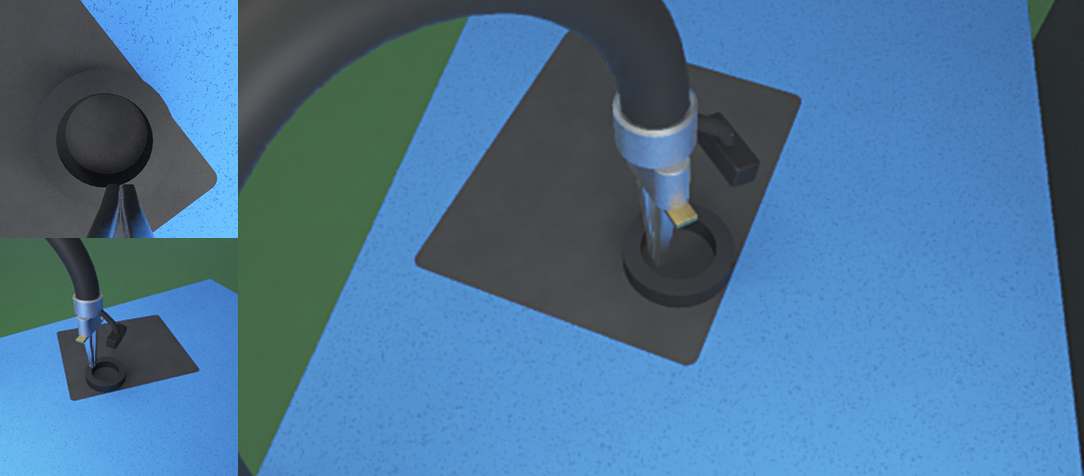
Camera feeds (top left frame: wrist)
| the point at <162, 104> distance from lens (centimetres) | 12.4 |
| 3D distance between the point at <24, 7> and the point at <168, 9> (centimetres) | 12.1 |
| the point at <24, 7> camera depth (centimetres) | 13.6 |
| camera depth of the point at <168, 9> (centimetres) | 13.9 |
| the point at <162, 104> distance from the point at <2, 45> (centimetres) | 14.4 |
| the point at <2, 45> camera range (centimetres) | 13.9 |
| depth at the point at <35, 65> (centimetres) | 14.2 |
